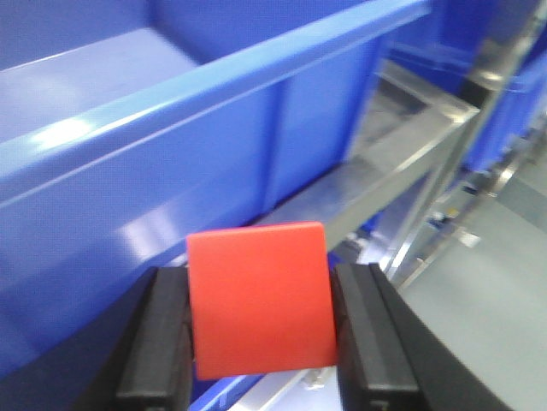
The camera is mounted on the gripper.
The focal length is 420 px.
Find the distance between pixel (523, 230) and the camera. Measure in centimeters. 149.8 cm
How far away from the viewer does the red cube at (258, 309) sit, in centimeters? 10.3 cm
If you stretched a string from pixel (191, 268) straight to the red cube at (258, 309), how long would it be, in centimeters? 1.9 cm
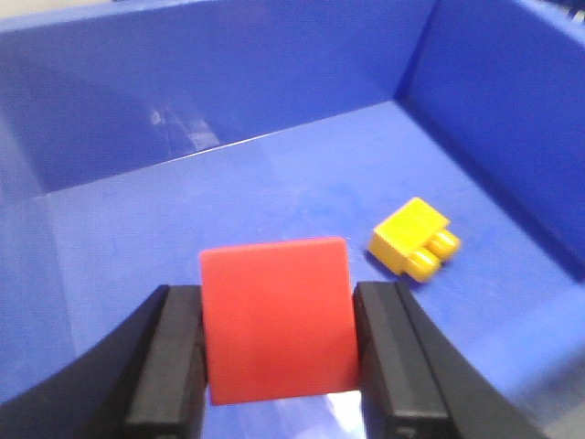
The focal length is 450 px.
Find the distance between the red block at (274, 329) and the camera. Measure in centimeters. 10.2 cm
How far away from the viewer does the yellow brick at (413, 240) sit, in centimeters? 38.8 cm
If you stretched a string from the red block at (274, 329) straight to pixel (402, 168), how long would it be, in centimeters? 41.7 cm
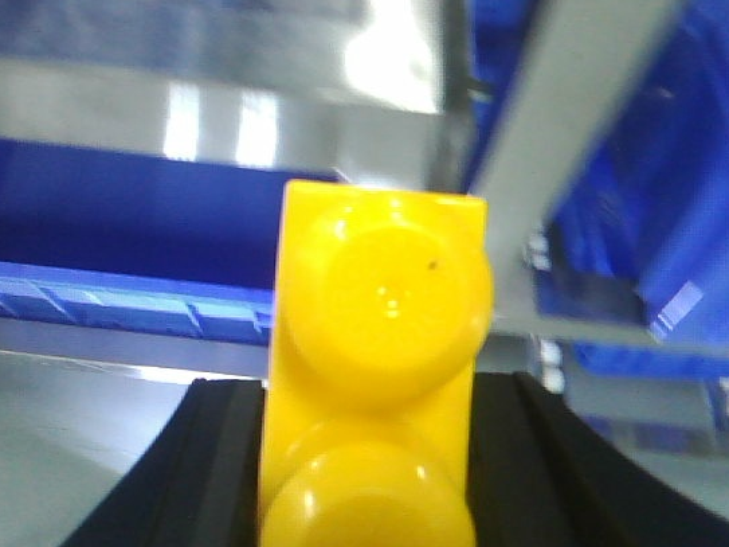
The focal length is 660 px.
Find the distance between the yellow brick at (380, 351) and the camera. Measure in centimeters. 8.7 cm
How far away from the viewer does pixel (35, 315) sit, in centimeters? 81.0 cm
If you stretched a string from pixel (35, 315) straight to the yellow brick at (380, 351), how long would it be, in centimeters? 82.8 cm
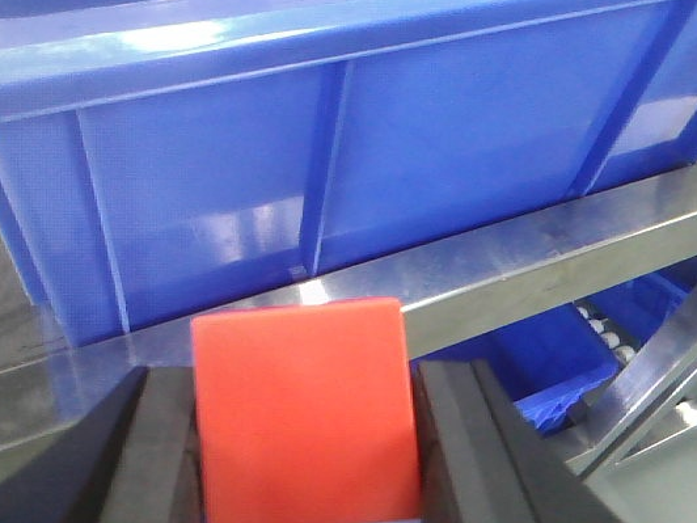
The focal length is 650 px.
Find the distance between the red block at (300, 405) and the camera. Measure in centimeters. 10.3 cm
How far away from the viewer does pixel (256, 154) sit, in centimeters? 27.1 cm
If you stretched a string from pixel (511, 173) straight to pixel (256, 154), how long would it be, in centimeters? 16.5 cm
